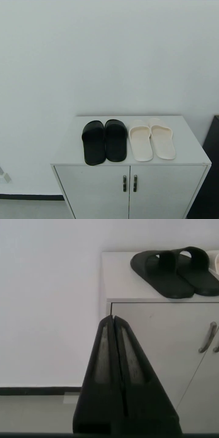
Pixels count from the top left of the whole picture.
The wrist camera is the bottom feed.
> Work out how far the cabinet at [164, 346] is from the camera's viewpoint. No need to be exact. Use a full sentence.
Looking through the camera, the cabinet at [164, 346] is about 0.52 m away.
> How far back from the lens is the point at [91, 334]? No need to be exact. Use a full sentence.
The distance from the camera to the point at [91, 334] is 0.85 m.
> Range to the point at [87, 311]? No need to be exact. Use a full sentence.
The range from the camera to the point at [87, 311] is 0.79 m.
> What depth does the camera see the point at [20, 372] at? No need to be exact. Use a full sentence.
The point at [20, 372] has a depth from the camera of 0.99 m.
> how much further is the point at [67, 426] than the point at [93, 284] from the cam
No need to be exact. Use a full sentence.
Relative to the camera, the point at [67, 426] is deeper than the point at [93, 284] by 0.27 m.
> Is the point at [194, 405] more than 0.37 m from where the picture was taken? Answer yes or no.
Yes.
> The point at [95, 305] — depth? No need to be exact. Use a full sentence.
The point at [95, 305] lies at roughly 0.78 m from the camera.
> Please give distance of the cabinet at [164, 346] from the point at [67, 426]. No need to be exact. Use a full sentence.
The 3D distance between the cabinet at [164, 346] and the point at [67, 426] comes to 0.75 m.
